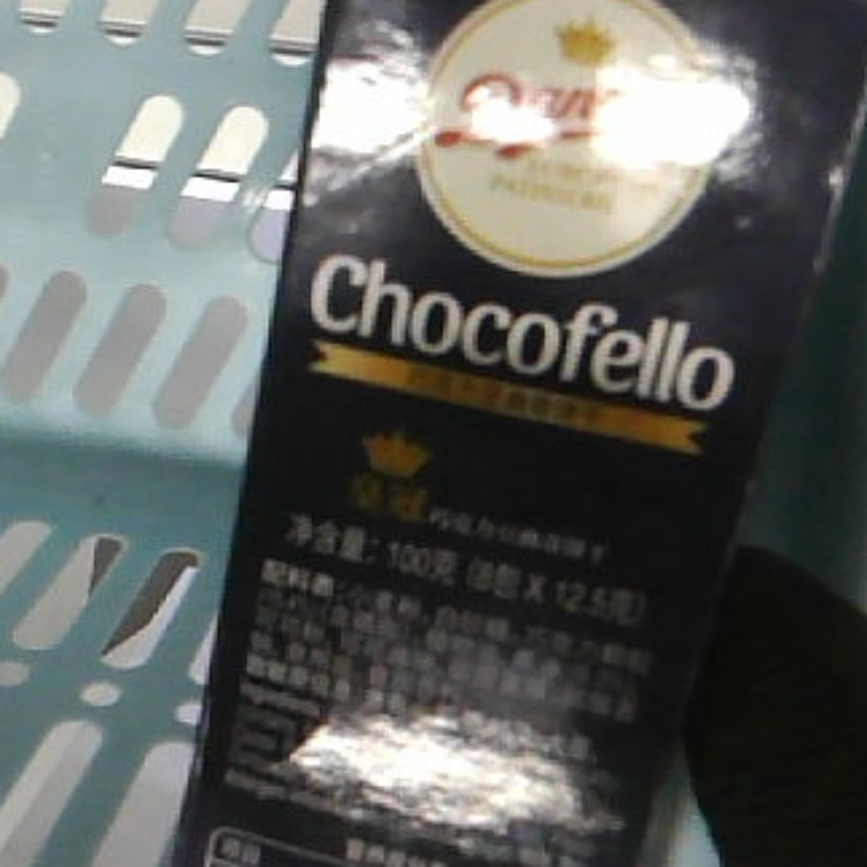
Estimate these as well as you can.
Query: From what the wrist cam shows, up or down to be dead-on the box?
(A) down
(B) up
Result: (B) up
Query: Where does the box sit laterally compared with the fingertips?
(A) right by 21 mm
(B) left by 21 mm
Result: (A) right by 21 mm
